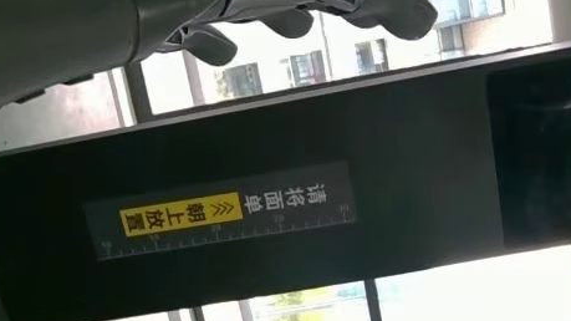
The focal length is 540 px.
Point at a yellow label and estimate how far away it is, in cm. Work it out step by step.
Pixel: (208, 210)
Edge pixels: (122, 224), (240, 205)
Apparent size = √((240 − 122)² + (224 − 205)²) = 120 px
Actual size ≈ 8.2 cm
Distance from the camera = focal length × actual size / apparent size = 540 × 8.2 / 120 = 36.9 cm
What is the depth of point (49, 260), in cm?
37.3
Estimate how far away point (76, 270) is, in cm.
37.3
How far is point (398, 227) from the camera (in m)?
0.353
